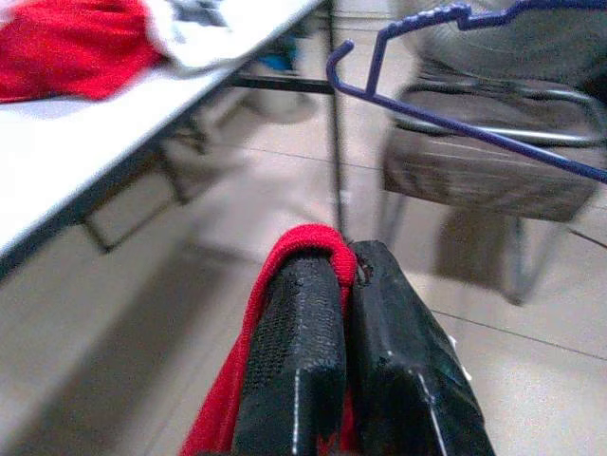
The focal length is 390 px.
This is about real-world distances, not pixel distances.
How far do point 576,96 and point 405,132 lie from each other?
1.331 feet

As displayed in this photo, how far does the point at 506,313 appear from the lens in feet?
3.132

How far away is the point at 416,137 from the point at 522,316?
526 mm

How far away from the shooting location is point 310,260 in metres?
0.075

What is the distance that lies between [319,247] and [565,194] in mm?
827

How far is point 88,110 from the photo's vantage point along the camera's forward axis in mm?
355

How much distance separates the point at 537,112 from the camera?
2.777ft

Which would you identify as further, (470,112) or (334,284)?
(470,112)

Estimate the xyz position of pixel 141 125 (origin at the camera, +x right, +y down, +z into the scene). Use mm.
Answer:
(-135, -85, 322)

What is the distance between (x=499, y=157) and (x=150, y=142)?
26.62 inches

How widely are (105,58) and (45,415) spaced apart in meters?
0.857

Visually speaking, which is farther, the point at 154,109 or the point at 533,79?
the point at 533,79

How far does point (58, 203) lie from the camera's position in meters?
0.257

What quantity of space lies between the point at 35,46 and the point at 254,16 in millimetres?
231

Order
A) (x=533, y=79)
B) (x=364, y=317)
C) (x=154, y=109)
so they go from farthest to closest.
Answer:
1. (x=533, y=79)
2. (x=154, y=109)
3. (x=364, y=317)

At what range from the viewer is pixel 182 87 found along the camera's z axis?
1.202 ft

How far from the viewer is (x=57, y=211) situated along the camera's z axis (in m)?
0.255

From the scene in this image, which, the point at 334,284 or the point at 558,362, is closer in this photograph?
the point at 334,284

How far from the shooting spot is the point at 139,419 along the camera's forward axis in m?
0.846

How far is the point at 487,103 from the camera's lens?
2.844ft

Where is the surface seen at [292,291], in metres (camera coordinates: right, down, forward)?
(-0.002, 0.011, 0.068)

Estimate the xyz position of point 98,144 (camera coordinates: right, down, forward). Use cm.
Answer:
(-16.4, -6.7, 30.8)

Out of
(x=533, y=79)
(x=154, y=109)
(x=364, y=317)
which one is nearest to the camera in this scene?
(x=364, y=317)
